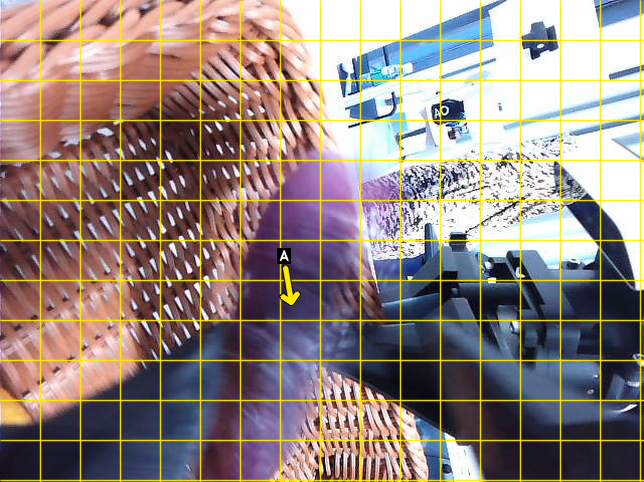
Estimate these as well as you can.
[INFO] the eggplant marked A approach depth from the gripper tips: 1.3cm
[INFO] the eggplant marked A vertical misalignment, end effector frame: 0.3cm up
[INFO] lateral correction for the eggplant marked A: left
